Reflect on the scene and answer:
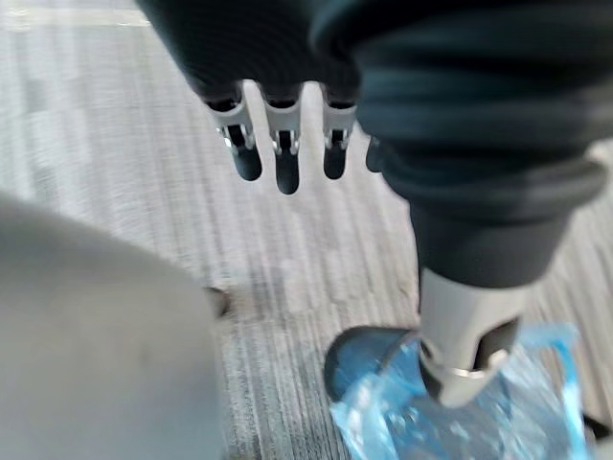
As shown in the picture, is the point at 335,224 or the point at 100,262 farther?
the point at 335,224

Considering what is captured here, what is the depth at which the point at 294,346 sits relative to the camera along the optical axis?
1.805ft

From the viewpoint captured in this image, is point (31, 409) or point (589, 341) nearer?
point (31, 409)

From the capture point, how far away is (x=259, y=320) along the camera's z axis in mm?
540

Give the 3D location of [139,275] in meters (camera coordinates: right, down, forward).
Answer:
(-0.096, 0.020, 0.158)

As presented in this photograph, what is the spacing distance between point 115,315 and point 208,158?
48.8 cm

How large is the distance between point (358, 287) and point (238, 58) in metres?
0.58

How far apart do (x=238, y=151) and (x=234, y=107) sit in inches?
1.35

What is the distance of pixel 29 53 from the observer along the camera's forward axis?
0.51m

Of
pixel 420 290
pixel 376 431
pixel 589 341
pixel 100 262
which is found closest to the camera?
pixel 420 290

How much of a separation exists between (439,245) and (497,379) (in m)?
0.45

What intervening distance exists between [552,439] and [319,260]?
16.63 inches

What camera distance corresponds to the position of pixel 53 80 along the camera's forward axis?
1.674ft

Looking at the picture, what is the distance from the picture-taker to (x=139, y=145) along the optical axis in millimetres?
534

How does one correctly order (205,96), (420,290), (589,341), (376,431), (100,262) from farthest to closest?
(589,341), (376,431), (100,262), (205,96), (420,290)

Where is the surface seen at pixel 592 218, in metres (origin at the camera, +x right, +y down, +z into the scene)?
(0.883, -0.061, 0.921)

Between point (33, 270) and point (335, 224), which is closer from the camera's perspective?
point (33, 270)

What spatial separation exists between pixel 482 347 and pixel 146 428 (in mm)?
153

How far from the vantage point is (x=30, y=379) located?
0.10m

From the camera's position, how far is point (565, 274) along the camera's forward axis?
82.6 centimetres

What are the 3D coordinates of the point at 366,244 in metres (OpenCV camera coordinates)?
(0.114, 0.015, 0.641)

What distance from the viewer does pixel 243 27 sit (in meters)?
0.06

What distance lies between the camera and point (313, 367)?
553 mm
